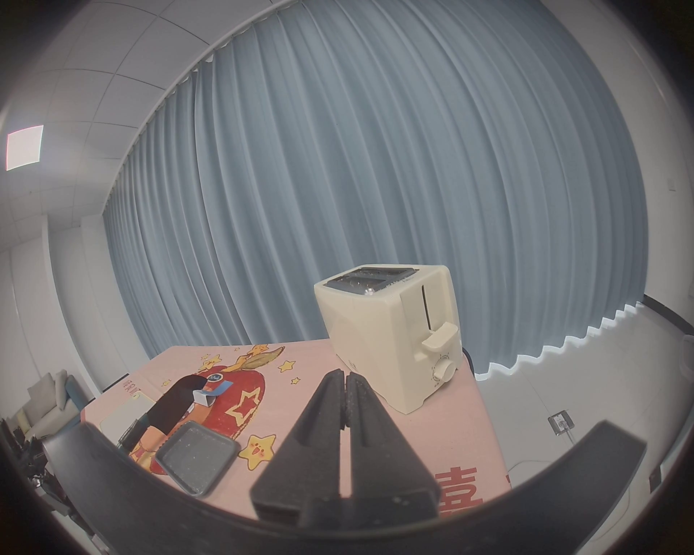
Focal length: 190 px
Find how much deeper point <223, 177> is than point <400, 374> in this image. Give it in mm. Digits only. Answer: 716
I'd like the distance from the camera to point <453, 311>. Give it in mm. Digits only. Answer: 217
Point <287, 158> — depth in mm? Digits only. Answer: 821
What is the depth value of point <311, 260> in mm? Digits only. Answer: 923
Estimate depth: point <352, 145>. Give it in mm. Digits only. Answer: 776
